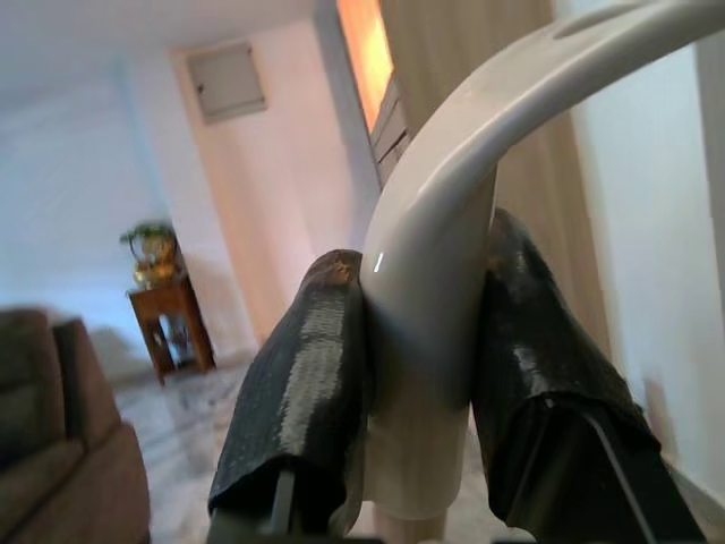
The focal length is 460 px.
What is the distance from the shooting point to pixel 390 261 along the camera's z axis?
68 millimetres

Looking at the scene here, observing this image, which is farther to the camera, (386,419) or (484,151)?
(386,419)

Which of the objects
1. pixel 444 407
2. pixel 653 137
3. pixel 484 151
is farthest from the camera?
pixel 653 137

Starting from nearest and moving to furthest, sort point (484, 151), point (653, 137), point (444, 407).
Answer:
point (484, 151)
point (444, 407)
point (653, 137)

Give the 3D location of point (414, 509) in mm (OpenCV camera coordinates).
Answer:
(11, 54, 101)

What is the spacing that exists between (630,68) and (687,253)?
979mm

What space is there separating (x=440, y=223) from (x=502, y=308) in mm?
16

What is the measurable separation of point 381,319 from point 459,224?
0.020 meters

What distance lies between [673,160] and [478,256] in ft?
3.239

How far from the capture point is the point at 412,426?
0.085m

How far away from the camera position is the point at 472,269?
0.068 m

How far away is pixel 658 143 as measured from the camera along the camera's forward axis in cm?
87.4

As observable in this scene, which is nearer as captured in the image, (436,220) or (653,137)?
(436,220)

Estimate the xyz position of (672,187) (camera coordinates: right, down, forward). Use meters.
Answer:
(0.587, -0.150, 0.868)

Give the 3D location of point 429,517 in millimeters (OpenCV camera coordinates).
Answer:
(15, 58, 105)

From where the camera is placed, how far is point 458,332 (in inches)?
2.83

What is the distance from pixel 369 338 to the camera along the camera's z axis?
0.248ft

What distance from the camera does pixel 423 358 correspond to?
0.244 feet

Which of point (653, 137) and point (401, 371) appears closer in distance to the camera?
point (401, 371)

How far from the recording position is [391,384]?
0.079 metres

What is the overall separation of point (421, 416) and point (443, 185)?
0.043 m

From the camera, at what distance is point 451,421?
0.085 meters

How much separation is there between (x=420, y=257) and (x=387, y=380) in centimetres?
2.5
